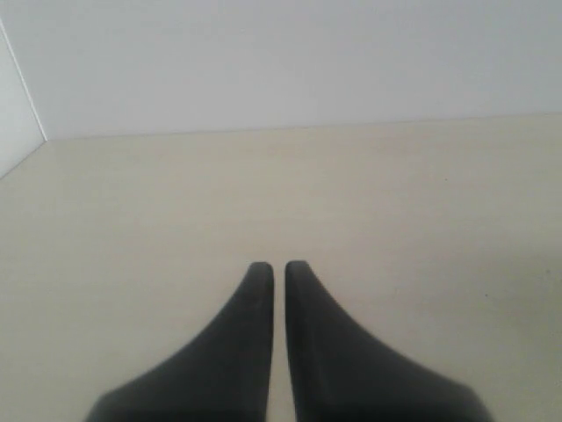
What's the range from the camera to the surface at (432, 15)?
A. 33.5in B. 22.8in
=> B
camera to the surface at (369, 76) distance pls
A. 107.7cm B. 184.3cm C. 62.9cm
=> C
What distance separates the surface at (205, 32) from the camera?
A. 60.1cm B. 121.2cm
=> A
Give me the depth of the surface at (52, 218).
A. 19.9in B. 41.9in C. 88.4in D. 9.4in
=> A
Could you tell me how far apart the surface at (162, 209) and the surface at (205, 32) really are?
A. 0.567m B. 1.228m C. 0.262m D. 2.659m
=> C
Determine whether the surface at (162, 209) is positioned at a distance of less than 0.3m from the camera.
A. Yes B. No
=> B
